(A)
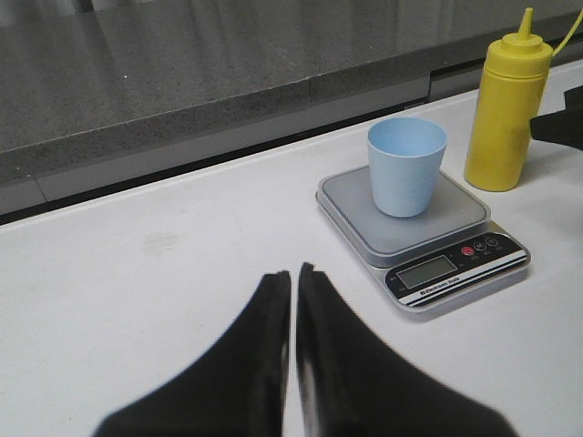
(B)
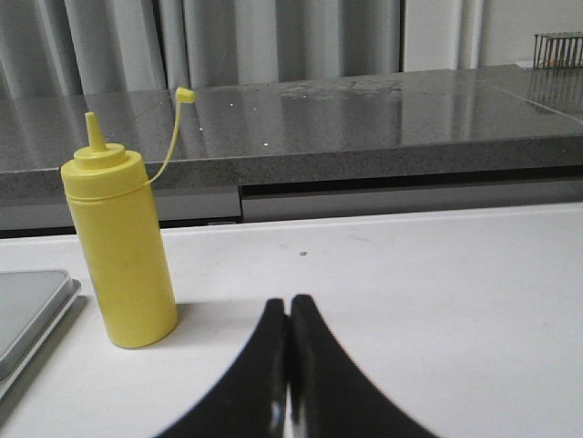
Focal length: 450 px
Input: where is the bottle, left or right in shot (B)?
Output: left
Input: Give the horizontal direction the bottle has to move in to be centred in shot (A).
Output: left
